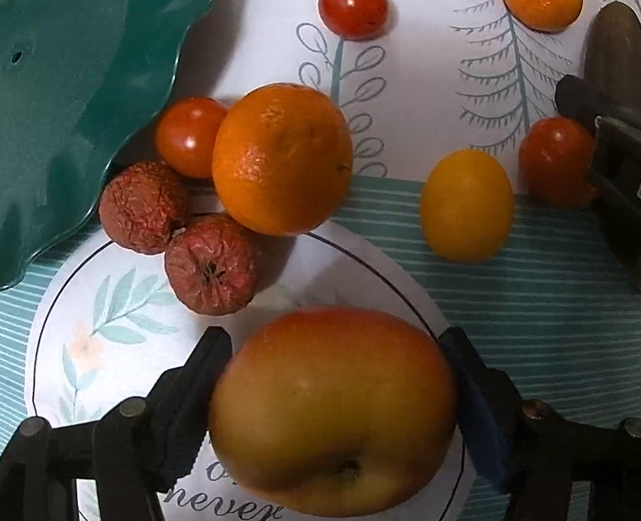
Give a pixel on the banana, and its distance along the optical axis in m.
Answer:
[620, 65], 0.099 m

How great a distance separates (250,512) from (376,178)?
0.472 ft

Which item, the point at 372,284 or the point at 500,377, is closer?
the point at 500,377

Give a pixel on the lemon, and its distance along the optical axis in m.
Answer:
(465, 204), 0.104 m

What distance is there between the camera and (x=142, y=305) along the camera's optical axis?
5.18 inches

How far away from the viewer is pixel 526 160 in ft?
0.38

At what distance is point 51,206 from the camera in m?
0.12

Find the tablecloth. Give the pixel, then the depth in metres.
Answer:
(544,314), 0.128 metres

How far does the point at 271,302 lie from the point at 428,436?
73 millimetres

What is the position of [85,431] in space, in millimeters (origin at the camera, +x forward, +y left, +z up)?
(69, 55, -41)

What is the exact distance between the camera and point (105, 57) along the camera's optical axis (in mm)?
129

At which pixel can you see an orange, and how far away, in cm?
(281,159), 9.0 cm

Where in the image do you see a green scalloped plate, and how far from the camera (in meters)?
[28, 83], 0.129 meters

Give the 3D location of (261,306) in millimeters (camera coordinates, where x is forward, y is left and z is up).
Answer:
(131, 21, -17)

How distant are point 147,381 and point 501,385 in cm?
12.4

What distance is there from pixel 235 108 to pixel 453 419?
10.0 cm

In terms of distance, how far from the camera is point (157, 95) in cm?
10.9

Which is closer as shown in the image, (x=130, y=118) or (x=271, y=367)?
(x=271, y=367)

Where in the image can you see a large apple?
(332, 411)

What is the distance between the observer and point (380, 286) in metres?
0.13

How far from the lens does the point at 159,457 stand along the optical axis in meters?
0.07

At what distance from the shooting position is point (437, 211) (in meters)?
0.11
